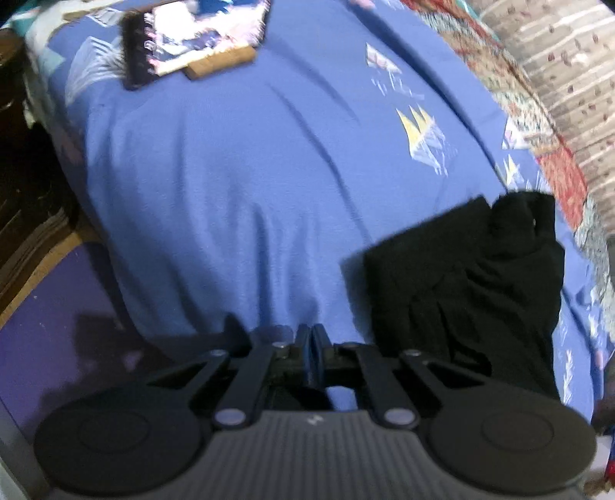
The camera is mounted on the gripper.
which one is more distant the point at column 378, row 92 or the point at column 426, row 375
Format: JSON
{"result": "point at column 378, row 92"}

Checking: how far is the point at column 234, row 389 from my camera right now? Give it in centimetres. Format: JSON
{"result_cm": 7.0}

How far off is the point at column 205, row 54 from whoever took this picture? Give it in centimetres. Format: JSON
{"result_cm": 19.1}

Could you estimate how far the point at column 200, row 330 is from the camera? Give it in centimetres. Format: JSON
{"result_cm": 17.7}

Tell me the distance between the point at column 236, row 385 and the point at column 378, row 92. Give it in centimetres. Format: JSON
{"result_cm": 35.9}

